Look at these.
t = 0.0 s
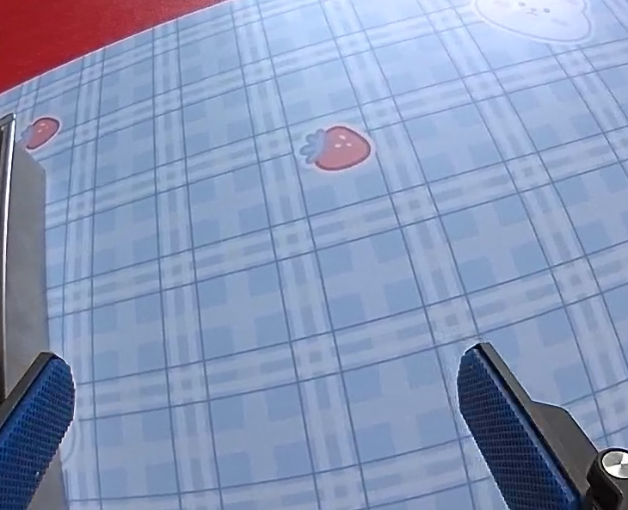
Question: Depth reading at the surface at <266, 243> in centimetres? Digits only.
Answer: 21.7

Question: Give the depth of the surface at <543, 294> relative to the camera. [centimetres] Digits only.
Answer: 18.4

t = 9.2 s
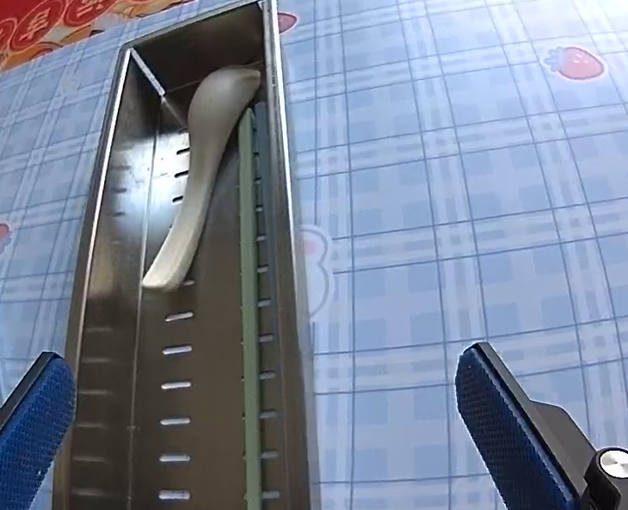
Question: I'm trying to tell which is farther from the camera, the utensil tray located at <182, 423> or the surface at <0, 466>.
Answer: utensil tray located at <182, 423>

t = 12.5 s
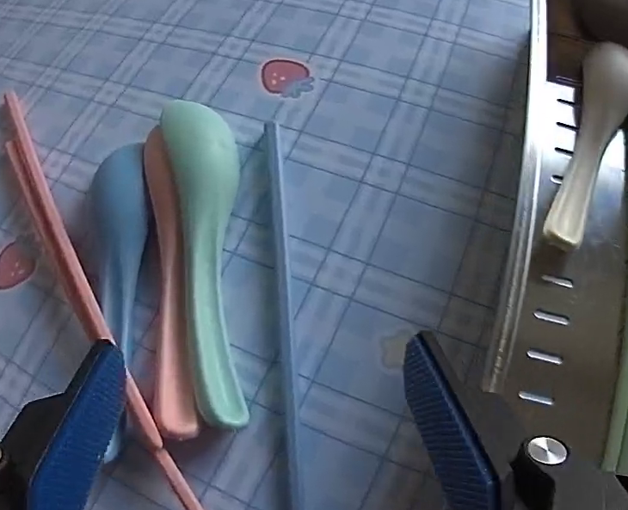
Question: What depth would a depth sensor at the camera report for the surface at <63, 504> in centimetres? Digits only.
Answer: 7.2

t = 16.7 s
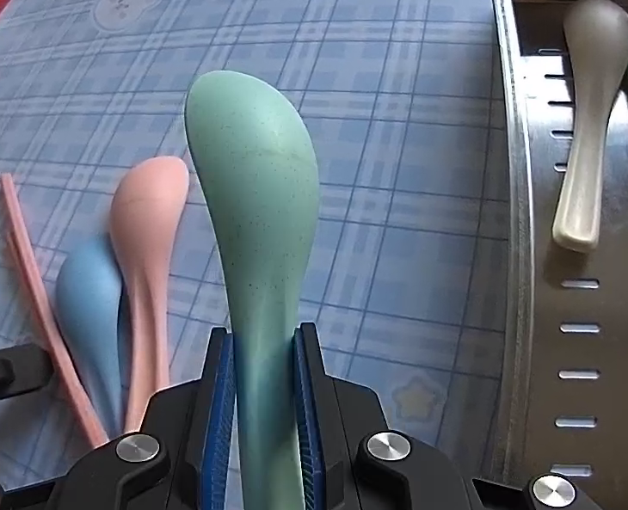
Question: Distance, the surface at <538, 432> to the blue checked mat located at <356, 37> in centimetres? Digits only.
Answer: 19.7

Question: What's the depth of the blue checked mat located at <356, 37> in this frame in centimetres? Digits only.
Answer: 24.9

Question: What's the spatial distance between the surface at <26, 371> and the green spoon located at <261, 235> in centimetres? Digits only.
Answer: 12.7

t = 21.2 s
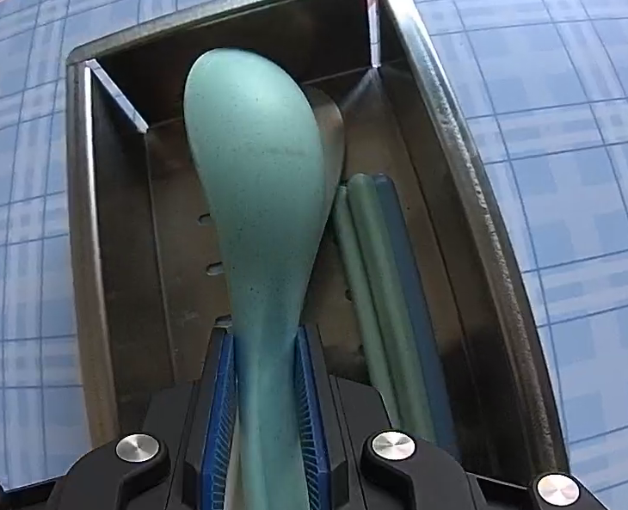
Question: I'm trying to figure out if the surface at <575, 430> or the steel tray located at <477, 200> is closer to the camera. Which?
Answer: steel tray located at <477, 200>

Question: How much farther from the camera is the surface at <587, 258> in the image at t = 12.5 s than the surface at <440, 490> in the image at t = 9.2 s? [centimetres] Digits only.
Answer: 2.9

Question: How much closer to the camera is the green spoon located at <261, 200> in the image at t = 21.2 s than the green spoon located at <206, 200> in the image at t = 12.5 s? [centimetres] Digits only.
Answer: 8.6

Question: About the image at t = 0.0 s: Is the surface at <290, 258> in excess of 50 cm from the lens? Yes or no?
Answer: No

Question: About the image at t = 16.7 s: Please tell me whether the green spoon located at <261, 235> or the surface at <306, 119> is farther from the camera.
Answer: surface at <306, 119>

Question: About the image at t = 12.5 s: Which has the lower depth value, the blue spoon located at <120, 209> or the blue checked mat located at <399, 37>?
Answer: blue spoon

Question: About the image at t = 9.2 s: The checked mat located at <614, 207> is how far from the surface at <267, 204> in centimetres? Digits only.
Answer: 15.2

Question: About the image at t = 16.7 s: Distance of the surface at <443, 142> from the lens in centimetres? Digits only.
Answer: 20.9

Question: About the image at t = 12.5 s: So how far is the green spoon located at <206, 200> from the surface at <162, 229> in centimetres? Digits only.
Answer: 2.1

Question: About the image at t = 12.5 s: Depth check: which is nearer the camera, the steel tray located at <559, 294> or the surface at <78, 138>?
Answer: steel tray located at <559, 294>

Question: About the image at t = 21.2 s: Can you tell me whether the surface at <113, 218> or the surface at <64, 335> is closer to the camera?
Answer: surface at <113, 218>

